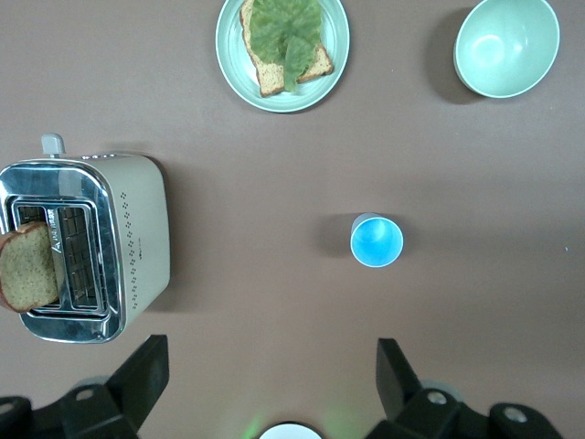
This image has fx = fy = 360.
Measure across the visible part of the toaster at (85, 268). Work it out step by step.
True size ≈ 25.5 cm
Edge pixels: (85, 155), (85, 342)
Size in the image = 342 - 155 = 187 px
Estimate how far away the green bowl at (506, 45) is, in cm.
47.8
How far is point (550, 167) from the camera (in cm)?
56.3
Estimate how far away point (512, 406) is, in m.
0.099
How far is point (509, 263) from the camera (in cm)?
60.4
